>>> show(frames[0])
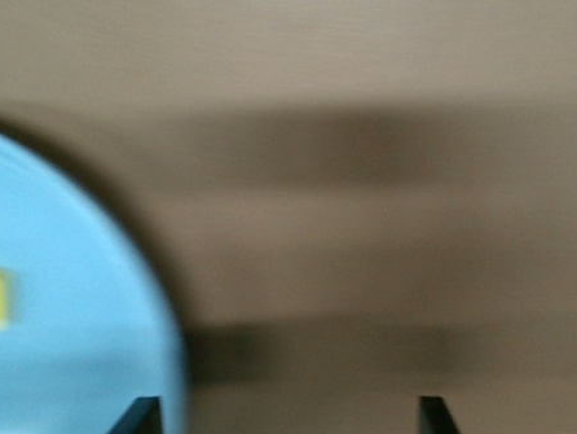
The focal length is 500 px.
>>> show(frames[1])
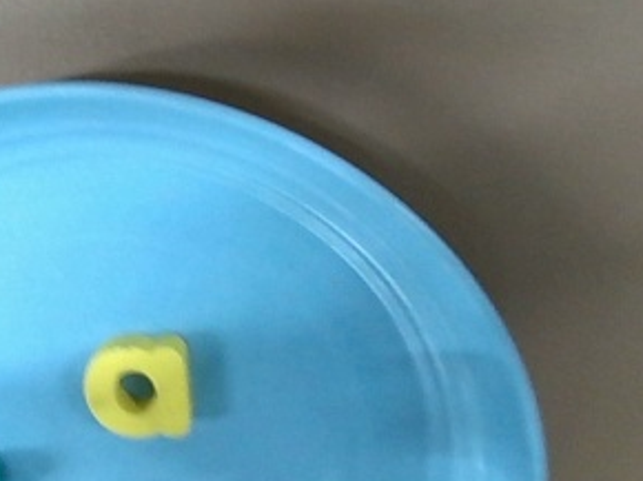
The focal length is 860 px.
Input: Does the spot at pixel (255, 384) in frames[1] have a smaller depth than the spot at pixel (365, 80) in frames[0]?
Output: No.
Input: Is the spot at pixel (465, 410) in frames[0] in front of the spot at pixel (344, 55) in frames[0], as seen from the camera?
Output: No.
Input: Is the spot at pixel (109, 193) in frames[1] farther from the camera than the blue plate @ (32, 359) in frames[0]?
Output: No.
